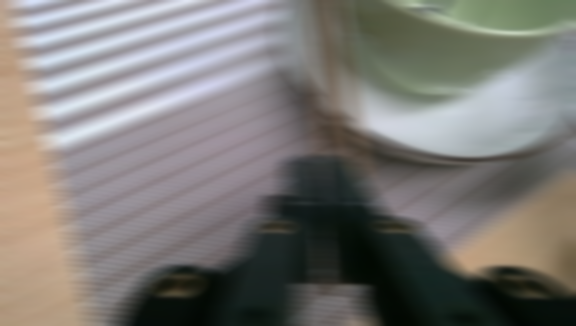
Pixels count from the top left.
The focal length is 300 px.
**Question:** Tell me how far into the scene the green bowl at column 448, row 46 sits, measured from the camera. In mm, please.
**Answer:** Roughly 126 mm

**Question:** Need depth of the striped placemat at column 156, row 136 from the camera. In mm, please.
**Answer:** Roughly 170 mm

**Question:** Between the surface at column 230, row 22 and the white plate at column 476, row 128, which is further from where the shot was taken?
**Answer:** The surface at column 230, row 22

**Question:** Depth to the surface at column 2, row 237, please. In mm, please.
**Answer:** Roughly 139 mm

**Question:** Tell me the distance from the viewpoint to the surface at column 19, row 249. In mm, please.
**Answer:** Roughly 137 mm

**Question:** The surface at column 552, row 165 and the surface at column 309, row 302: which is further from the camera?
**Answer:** The surface at column 552, row 165

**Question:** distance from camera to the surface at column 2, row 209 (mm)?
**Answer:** Roughly 145 mm

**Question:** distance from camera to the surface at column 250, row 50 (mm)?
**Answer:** Roughly 207 mm

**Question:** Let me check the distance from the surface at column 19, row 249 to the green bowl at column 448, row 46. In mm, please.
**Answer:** Roughly 215 mm

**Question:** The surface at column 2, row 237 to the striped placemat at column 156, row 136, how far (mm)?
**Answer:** Roughly 84 mm

